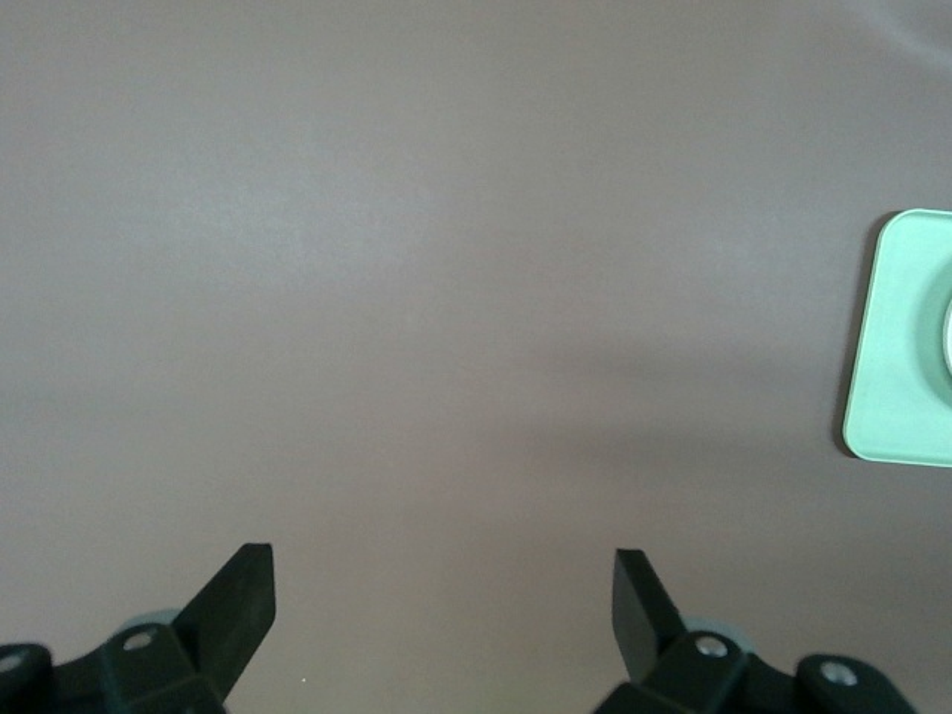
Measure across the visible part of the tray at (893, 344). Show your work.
True size ≈ 26.5 cm
Edges: (896, 214), (896, 463)
Size in the image = 463 − 214 = 249 px
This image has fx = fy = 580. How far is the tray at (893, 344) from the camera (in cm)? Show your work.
Distance = focal length × true size / size in the image = 580 × 26.5 / 249 = 61.7 cm
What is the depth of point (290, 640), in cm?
64.5
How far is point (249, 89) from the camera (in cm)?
56.7
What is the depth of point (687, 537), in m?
0.634
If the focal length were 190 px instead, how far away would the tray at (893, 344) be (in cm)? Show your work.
Distance = focal length × true size / size in the image = 190 × 26.5 / 249 = 20.2 cm
